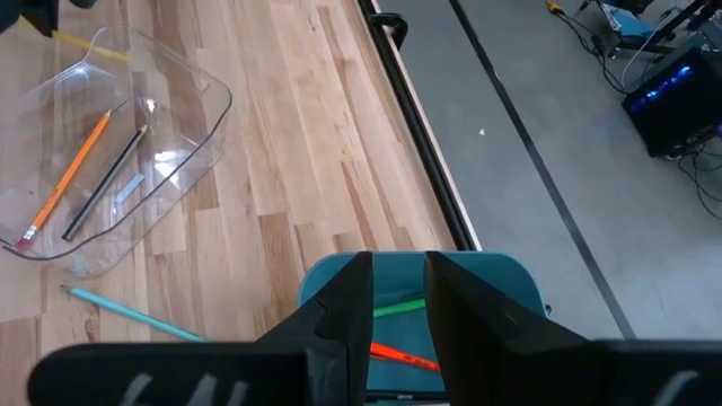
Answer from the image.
If a vertical line is drawn on the image halfway between the pale teal pencil at [79, 292] and the green pen at [407, 306], is the pale teal pencil at [79, 292] to its right or left?
(A) right
(B) left
Answer:
B
In a left-right mirrored copy of the photo, which side of the green pen at [407, 306] is the pale teal pencil at [79, 292] on, right or left?
(A) right
(B) left
Answer:
A
